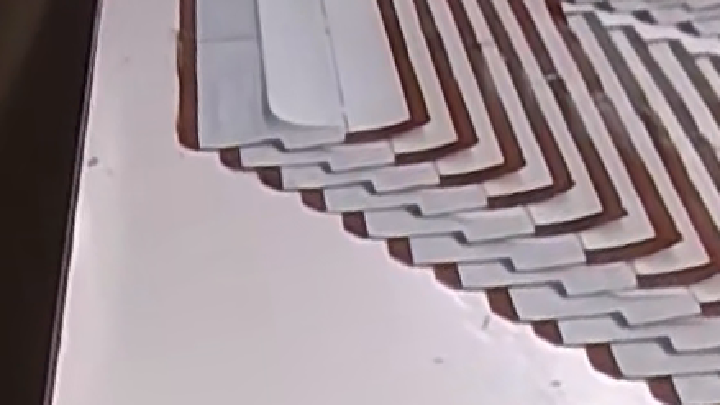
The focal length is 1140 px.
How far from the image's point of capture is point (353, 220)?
0.53 metres

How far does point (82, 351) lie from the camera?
1.485 feet

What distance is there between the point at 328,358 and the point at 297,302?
0.04 m

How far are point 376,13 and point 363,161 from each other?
0.461 ft

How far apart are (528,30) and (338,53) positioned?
4.30 inches

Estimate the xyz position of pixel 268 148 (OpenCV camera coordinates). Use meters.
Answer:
(-0.046, -0.027, 0.568)

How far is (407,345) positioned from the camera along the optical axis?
0.47m

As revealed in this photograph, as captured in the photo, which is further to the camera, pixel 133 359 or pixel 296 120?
pixel 296 120

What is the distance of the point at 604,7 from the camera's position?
687 mm

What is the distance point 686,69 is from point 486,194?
16.9cm

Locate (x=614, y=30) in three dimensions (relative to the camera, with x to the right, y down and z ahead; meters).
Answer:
(0.149, -0.101, 0.669)

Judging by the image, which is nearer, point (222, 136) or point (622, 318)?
point (622, 318)

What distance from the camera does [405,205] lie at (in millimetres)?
534

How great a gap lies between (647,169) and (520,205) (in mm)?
63

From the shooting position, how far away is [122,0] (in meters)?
0.74

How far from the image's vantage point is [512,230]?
1.687 feet

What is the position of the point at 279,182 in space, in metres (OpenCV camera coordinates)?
(-0.039, -0.010, 0.553)

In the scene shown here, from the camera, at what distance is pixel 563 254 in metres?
0.50

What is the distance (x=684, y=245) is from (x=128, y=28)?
37.3 cm

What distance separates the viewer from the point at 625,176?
1.725ft

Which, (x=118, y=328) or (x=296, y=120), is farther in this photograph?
(x=296, y=120)
